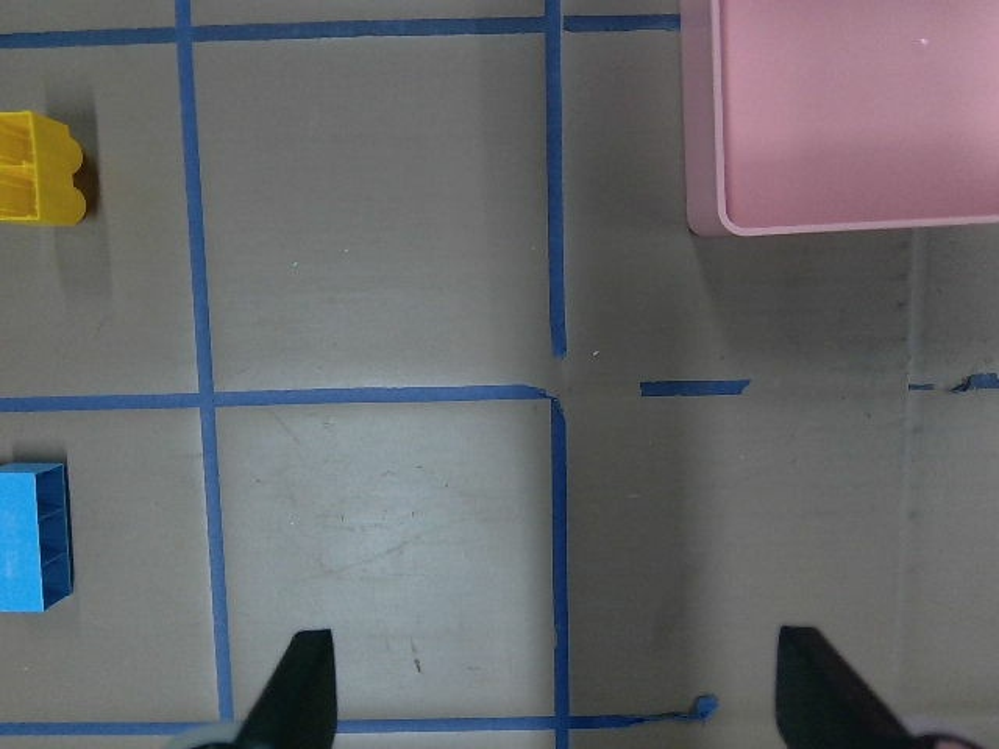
The yellow block at pixel (39, 152), left or right of the fingertips, and how much? -> 29.0 cm left.
Depth reading at the yellow block at pixel (39, 152)? -> 42.8 cm.
